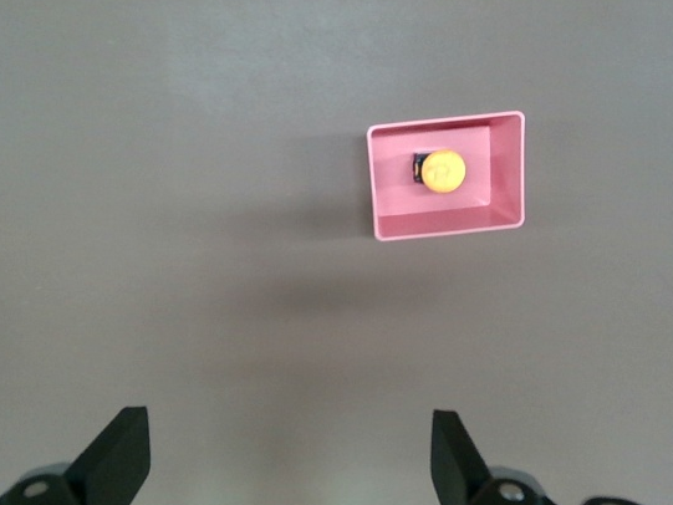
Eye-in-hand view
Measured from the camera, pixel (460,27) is 47.9 centimeters away.
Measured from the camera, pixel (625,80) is 49.9 centimeters away.
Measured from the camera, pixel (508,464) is 61.9 centimeters away.
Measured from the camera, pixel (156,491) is 61.4 centimeters away.
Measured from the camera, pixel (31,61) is 47.2 centimeters away.
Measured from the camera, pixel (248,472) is 61.0 centimeters away.
